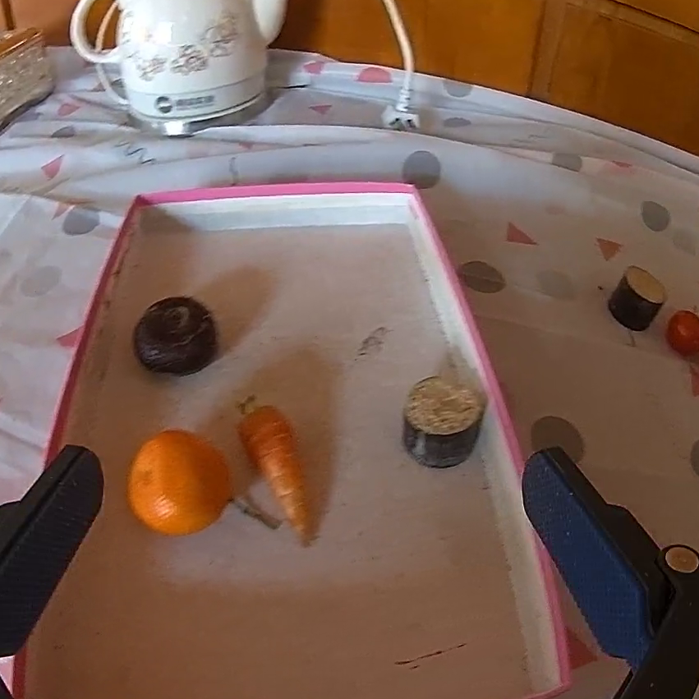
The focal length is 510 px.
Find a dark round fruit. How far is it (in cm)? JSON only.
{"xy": [176, 330], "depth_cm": 23.9}
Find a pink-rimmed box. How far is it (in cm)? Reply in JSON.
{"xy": [418, 612], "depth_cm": 16.4}
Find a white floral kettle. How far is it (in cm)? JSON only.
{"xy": [199, 29], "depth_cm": 39.7}
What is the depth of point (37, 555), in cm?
7.2
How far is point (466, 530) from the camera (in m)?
0.189
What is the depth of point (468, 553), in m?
0.181
